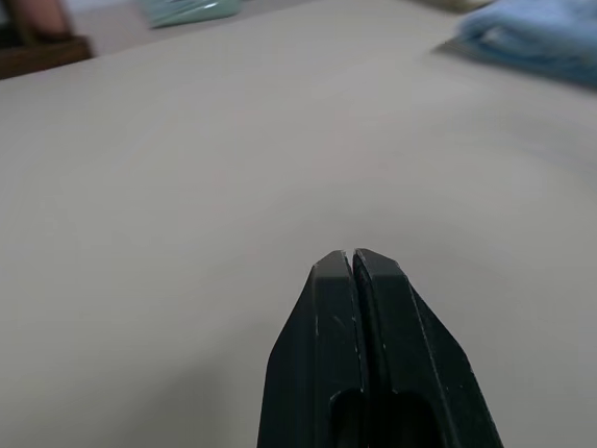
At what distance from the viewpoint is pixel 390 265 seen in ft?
0.267

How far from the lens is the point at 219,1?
52.5 centimetres

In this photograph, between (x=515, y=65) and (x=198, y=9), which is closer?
(x=515, y=65)

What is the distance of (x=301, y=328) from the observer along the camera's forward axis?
0.068 metres

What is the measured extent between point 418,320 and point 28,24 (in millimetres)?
486

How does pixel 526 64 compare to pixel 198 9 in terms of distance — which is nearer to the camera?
pixel 526 64

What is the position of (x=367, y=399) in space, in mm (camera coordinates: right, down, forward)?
(10, 26, 60)

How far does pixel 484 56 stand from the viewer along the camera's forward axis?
0.381 m

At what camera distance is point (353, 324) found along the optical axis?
0.067 metres

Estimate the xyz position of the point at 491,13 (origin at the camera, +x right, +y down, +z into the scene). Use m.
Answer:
(0.172, -0.189, 0.362)

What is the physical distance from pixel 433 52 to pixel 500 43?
60 mm

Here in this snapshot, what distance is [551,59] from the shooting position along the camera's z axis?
343 mm

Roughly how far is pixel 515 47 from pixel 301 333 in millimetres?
388

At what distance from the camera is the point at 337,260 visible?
0.087 metres

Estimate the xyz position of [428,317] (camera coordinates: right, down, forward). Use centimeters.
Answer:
(2.2, 1.6, 6.9)

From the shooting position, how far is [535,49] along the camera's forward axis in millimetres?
347

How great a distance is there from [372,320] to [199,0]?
0.568 metres

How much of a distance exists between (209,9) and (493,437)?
22.35 inches

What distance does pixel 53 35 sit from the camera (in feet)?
1.346
